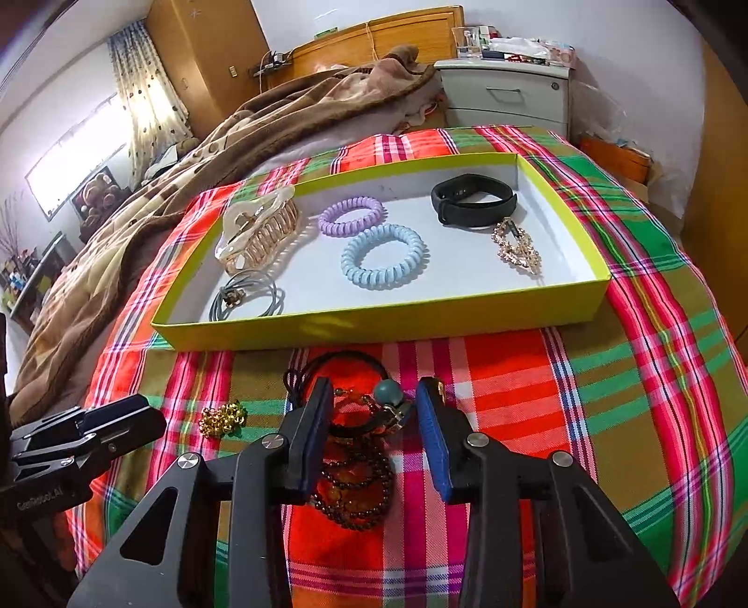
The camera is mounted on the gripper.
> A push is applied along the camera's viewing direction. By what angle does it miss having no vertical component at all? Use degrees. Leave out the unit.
49
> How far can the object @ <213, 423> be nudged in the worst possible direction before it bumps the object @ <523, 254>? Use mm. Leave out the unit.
172
